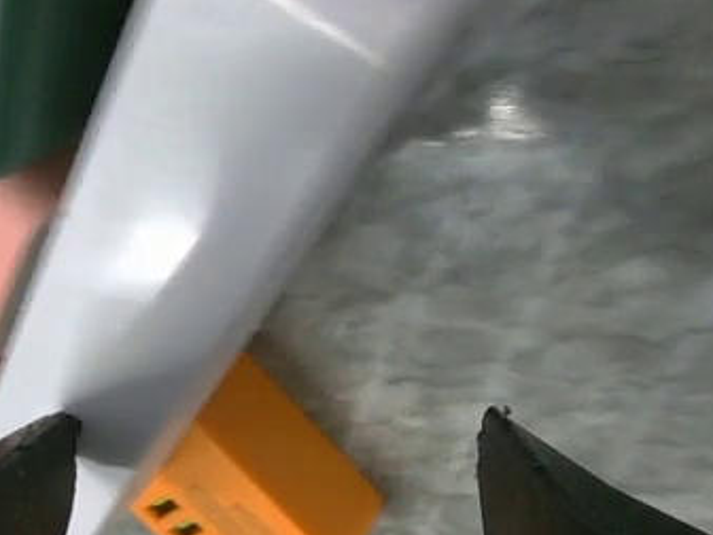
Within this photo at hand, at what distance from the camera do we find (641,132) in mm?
163

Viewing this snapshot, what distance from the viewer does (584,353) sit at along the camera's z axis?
19.1cm

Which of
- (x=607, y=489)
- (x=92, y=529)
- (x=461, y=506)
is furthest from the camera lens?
(x=461, y=506)

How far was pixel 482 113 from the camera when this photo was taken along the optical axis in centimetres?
17.2

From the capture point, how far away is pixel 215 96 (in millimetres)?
104

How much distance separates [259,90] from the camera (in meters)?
0.103

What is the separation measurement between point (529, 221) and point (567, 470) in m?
0.076

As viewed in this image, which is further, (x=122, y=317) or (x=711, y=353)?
(x=711, y=353)

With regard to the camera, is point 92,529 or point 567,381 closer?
point 92,529

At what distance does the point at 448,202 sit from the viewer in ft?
0.605

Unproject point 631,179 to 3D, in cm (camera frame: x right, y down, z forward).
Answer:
(5.3, -1.7, 16.8)

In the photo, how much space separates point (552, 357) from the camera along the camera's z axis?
195 mm

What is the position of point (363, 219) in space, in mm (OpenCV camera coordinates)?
(1, -11, 194)

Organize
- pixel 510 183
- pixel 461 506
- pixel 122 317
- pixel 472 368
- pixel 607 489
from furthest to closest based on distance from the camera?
pixel 461 506 > pixel 472 368 > pixel 510 183 > pixel 122 317 > pixel 607 489

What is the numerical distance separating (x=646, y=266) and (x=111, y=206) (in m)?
0.111

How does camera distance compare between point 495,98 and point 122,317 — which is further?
point 495,98

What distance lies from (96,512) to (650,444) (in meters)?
0.126

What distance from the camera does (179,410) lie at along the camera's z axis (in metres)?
0.136

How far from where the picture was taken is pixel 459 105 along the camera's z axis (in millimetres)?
173

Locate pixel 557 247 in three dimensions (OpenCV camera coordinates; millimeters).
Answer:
(42, -4, 181)

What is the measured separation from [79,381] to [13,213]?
0.030 m

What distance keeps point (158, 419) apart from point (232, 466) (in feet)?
0.250

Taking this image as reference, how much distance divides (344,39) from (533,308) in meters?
0.107
